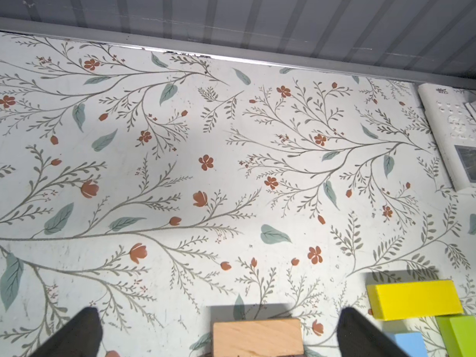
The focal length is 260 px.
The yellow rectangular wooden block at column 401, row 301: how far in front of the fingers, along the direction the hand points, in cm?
10.5 cm
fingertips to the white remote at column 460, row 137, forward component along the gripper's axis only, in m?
0.261 m
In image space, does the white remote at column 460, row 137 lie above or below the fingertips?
Above
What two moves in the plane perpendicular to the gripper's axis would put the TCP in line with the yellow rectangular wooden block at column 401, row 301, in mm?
Right by 174 mm / down by 124 mm
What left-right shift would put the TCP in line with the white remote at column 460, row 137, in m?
Right by 0.320 m
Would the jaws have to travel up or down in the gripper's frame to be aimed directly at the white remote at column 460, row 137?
Down
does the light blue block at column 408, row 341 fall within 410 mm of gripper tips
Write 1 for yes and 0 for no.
1
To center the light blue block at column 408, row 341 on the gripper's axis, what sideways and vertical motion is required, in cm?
Right by 17.1 cm / down by 14.2 cm
